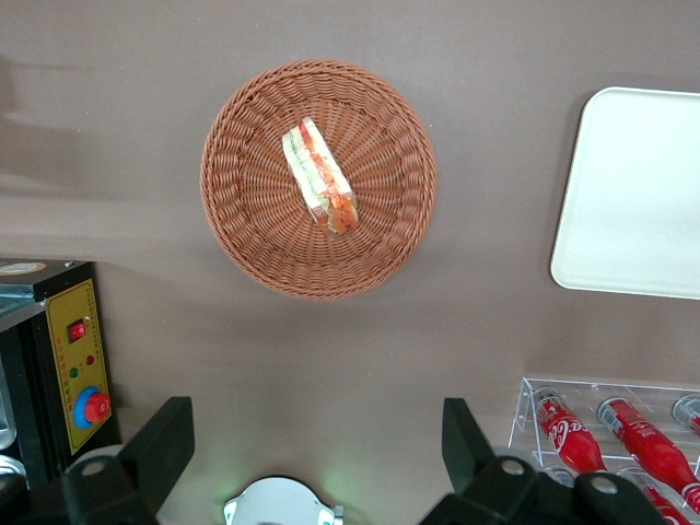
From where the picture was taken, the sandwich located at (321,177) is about 46.6 cm away.
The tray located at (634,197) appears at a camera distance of 56.6 cm.
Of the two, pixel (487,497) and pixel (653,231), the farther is pixel (653,231).
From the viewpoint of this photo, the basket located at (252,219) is 58.2 cm away.
